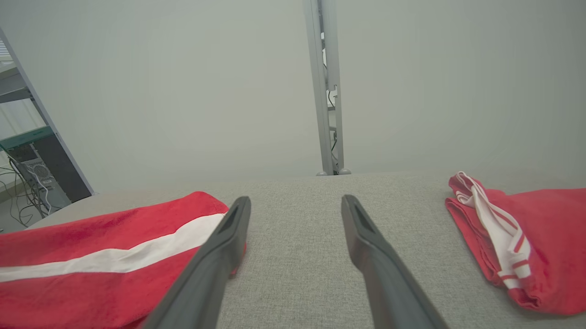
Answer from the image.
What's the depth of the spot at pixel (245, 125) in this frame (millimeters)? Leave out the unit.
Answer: 704
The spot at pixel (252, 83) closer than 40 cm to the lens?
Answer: No
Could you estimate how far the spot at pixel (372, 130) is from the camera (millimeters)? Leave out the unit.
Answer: 662
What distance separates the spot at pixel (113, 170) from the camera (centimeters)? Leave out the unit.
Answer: 85.6
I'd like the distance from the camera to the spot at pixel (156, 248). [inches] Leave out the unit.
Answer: 9.3
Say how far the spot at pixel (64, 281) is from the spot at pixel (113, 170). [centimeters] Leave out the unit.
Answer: 84.0
